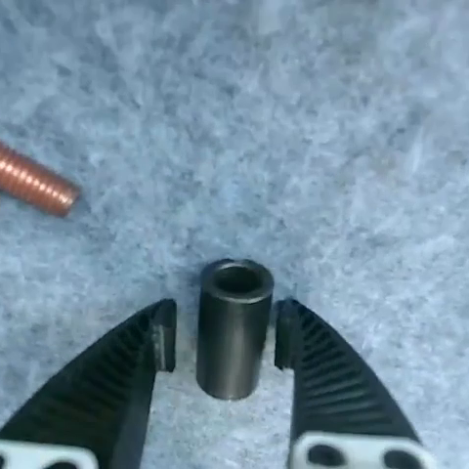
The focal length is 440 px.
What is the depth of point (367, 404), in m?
0.088
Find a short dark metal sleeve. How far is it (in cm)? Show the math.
Pixel: (234, 327)
Edges: (229, 399), (238, 260)
Size in pixels = √((238 - 229)² + (399 - 260)²) = 139 px
True size ≈ 3.7 cm
Depth = focal length · true size / size in pixels = 440 · 3.7 / 139 = 11.7 cm
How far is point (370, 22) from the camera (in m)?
0.087
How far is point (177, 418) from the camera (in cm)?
15.2
